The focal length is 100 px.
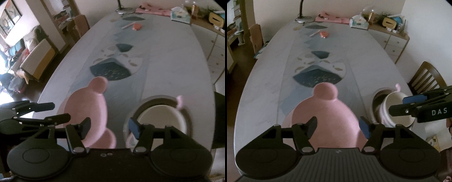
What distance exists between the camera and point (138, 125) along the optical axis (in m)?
0.10

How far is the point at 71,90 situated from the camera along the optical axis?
43.2cm

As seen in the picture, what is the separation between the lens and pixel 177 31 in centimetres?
47.2

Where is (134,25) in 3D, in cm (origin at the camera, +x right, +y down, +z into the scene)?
(15.7, -46.4, 55.8)

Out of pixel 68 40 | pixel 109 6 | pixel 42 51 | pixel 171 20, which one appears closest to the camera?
pixel 171 20

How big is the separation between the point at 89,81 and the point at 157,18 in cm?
73.2

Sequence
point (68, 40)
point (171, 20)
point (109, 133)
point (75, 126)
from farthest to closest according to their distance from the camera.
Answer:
1. point (68, 40)
2. point (171, 20)
3. point (109, 133)
4. point (75, 126)

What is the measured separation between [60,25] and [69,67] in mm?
3277

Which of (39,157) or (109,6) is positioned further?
(109,6)

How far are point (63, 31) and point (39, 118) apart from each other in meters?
3.50

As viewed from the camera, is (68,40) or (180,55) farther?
(68,40)

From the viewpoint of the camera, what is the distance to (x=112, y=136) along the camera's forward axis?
28.5 centimetres

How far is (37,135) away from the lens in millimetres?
67

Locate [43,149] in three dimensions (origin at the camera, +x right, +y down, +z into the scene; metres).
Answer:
(-0.041, 0.033, 0.048)

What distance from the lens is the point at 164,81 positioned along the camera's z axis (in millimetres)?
345

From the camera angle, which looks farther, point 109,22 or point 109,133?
point 109,22

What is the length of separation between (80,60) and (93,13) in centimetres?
101.8

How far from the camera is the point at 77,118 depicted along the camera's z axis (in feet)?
1.10

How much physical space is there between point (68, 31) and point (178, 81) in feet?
3.59

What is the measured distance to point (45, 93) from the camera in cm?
47.3

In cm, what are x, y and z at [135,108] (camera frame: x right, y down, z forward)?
(6.8, 3.4, 27.3)

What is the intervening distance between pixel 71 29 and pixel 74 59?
28.75 inches

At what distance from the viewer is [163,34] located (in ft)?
1.56
